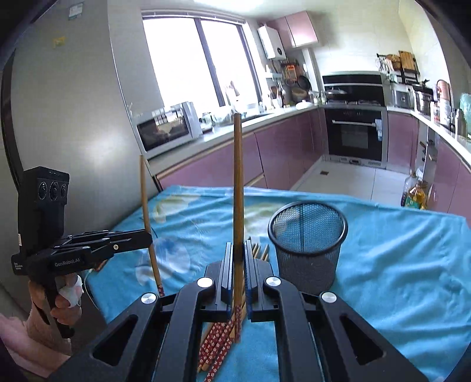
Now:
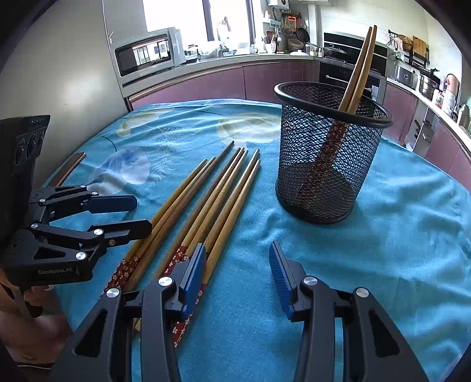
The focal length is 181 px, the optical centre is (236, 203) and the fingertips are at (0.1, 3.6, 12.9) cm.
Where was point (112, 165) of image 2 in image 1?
[157, 252]
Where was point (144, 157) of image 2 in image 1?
[183, 249]
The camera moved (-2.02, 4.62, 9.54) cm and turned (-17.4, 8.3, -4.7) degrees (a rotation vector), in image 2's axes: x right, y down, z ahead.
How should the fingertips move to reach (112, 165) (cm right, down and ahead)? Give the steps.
Match in image 1: (157, 252)
Lens distortion: too large to triangulate
Depth ≈ 24.7 cm
Right of the camera ≈ -20.8 cm
Down from the camera ≈ -6.3 cm
Offset = (right, down, depth) − fingertips = (-20.8, -6.3, 24.7) − (0.1, 3.6, 12.9) = (-20.9, -9.9, 11.8) cm
Between the fingers? no
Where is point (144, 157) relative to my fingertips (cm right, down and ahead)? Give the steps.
Match in image 1: (183, 249)
Lens distortion: too large to triangulate
Depth ≈ 24.3 cm
Right of the camera ≈ -14.0 cm
Down from the camera ≈ -6.9 cm
Offset = (right, down, depth) − fingertips = (-14.0, -6.9, 24.3) − (0.1, 3.6, 12.9) = (-14.1, -10.5, 11.4) cm
Between the fingers? no
